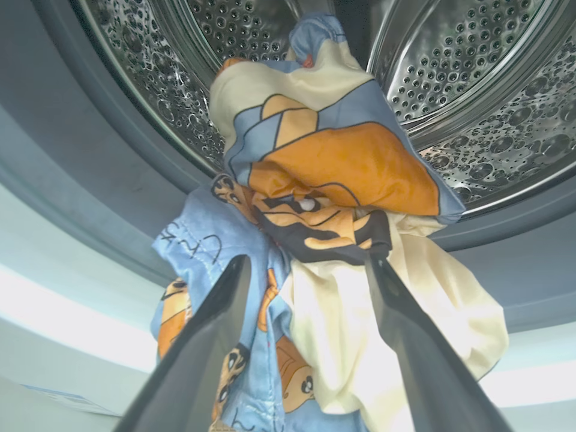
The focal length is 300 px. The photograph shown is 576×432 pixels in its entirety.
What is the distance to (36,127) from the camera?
0.338 feet

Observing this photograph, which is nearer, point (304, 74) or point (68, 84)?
point (68, 84)

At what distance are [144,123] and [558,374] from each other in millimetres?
281

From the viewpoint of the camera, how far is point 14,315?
5.73 inches

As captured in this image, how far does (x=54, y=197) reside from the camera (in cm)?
10.9

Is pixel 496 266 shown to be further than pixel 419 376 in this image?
Yes

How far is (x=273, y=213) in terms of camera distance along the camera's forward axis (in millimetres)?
149

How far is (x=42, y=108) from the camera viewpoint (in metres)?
0.107

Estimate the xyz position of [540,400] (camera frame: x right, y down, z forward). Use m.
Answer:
(0.163, 0.120, 0.178)

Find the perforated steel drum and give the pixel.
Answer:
(488, 90)

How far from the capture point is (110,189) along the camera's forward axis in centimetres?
12.4

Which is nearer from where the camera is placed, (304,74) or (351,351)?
(351,351)

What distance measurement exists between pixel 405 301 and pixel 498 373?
155mm

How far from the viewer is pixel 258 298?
0.140 meters

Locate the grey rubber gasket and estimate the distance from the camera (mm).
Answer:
[98,179], 120 mm

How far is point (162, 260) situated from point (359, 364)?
0.322 ft

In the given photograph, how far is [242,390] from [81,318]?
94 mm

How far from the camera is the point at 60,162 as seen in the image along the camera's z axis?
0.107 meters

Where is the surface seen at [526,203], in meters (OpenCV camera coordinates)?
(0.153, -0.008, 0.179)
